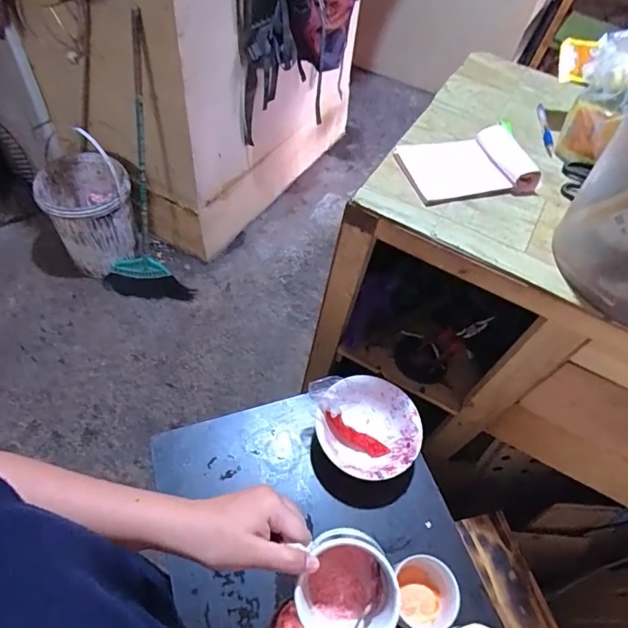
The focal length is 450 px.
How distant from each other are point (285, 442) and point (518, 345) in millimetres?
365

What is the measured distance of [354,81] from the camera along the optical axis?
2492mm

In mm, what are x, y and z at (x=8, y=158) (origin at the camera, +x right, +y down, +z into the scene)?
(-1158, -587, 1678)

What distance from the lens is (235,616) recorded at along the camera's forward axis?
0.566 metres

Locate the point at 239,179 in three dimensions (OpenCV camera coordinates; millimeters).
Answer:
(-270, -480, 1614)

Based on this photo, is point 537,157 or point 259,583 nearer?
point 259,583

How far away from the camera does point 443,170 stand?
2.205 ft

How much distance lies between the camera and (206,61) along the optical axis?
1.164 metres

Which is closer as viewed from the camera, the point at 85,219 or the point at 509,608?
the point at 509,608

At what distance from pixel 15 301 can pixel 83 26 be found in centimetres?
90.4

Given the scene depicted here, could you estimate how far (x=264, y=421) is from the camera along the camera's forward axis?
713 mm

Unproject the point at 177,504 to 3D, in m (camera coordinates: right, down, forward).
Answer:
(-0.120, 0.166, 0.393)

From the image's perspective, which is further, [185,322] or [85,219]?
[185,322]

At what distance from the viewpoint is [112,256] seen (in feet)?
5.060

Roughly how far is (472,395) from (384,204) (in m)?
0.353

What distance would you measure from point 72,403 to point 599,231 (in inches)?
56.47

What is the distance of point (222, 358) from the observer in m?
1.527

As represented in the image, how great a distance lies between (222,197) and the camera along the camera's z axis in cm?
159.4

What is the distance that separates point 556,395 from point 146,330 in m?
1.281

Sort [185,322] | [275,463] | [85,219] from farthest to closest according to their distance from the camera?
[185,322] → [85,219] → [275,463]

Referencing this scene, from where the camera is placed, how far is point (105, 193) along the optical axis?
1525 millimetres

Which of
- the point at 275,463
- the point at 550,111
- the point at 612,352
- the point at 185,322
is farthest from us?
the point at 185,322

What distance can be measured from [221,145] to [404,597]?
129.9cm
